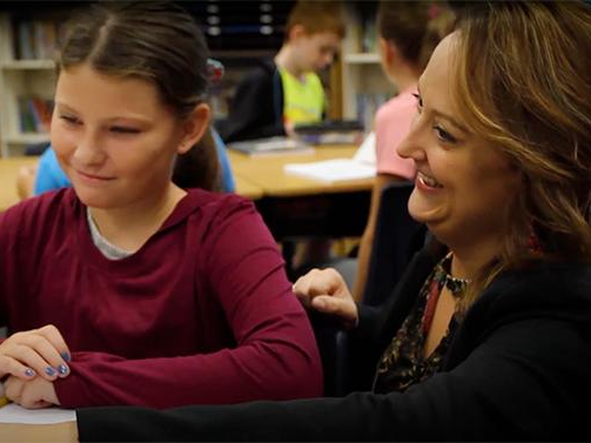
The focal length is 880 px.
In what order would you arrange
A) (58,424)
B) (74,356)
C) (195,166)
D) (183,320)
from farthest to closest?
(195,166) > (183,320) > (74,356) > (58,424)

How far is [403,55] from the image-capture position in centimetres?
274

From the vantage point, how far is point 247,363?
3.56ft

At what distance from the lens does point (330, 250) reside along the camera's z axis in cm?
377

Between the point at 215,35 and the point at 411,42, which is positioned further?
the point at 215,35

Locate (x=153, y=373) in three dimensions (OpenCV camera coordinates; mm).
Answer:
(-168, 179, 1033)

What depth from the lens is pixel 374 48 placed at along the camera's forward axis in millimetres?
5743

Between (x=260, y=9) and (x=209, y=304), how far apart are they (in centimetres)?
469

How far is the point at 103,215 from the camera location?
128 centimetres

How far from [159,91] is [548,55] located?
0.57 metres

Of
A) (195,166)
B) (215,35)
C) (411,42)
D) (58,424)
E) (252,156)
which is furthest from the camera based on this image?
(215,35)

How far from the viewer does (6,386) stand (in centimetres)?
98

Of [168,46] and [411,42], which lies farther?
[411,42]

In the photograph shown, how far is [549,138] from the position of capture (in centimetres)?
87

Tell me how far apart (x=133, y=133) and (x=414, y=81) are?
167cm

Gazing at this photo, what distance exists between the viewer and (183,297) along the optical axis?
1225 mm

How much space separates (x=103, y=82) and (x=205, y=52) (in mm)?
208

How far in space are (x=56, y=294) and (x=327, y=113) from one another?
174 inches

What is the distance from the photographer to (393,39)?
274 cm

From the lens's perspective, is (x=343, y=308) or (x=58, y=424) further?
(x=343, y=308)

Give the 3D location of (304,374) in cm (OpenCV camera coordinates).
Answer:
(1, 20, 113)

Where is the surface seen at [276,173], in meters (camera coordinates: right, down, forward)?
(-0.07, -0.18, 3.24)

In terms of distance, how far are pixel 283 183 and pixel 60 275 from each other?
1800 mm
